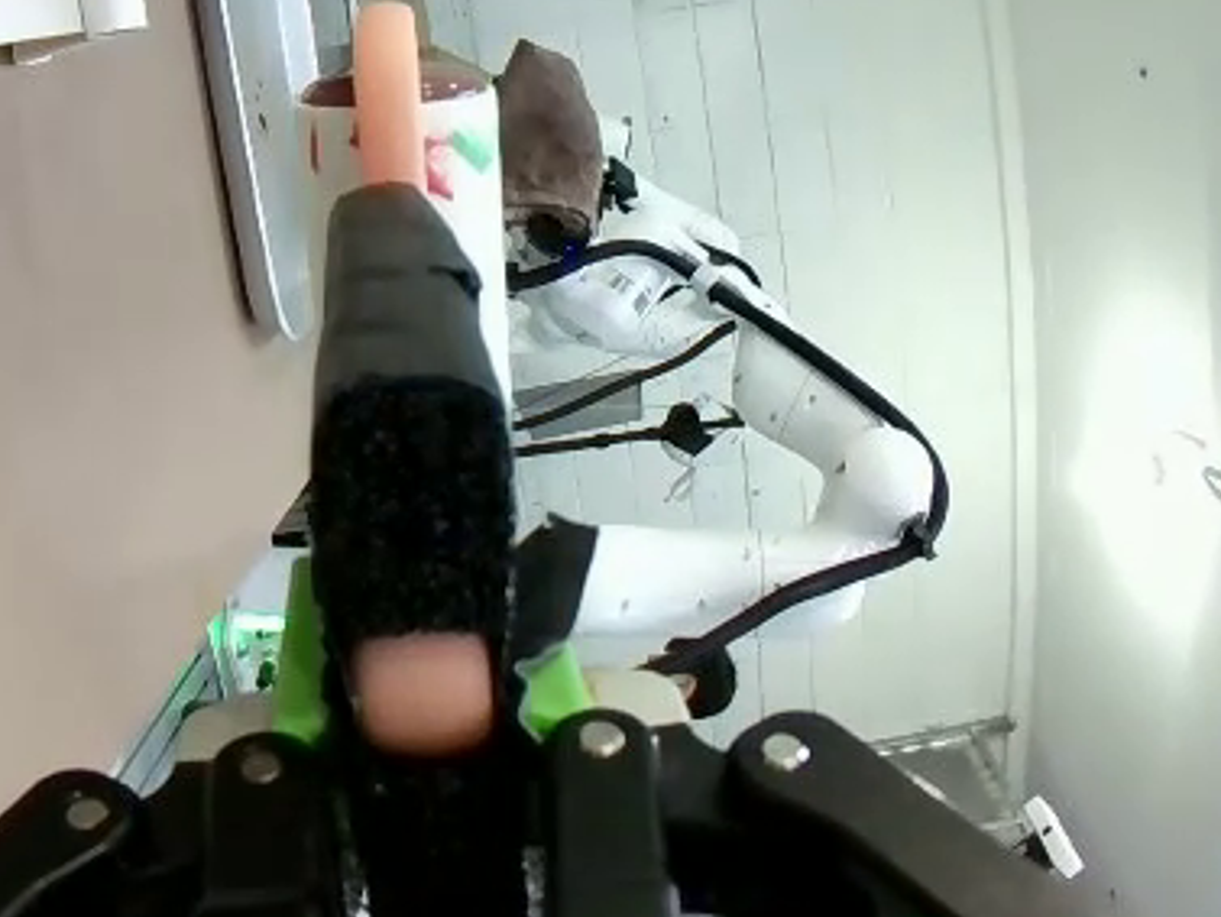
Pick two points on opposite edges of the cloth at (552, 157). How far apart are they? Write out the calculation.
True size ≈ 16.4 cm
Endpoints: (546, 48), (556, 220)
Apparent size = sqrt((556 - 546)^2 + (220 - 48)^2) = 172 px
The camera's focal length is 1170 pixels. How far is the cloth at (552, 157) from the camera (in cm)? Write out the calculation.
Depth = focal length * true size / apparent size = 1170 * 16.4 / 172 = 111.6 cm
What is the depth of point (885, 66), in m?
4.052
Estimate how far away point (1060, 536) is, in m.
3.707
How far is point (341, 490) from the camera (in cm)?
10.8
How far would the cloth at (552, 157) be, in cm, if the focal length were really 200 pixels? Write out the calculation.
Depth = focal length * true size / apparent size = 200 * 16.4 / 172 = 19.1 cm
